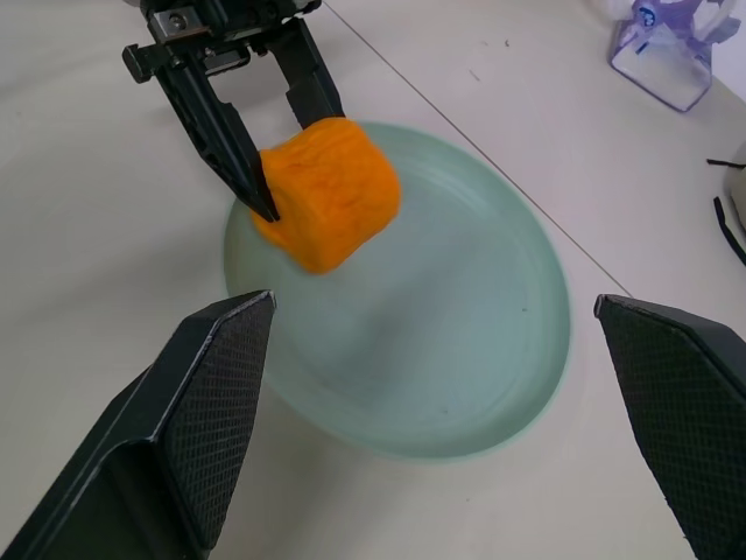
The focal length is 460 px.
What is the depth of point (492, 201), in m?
0.308
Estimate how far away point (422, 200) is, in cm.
29.1
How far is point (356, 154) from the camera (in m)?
0.209
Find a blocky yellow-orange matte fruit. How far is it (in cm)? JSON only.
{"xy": [335, 189], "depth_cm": 20.0}
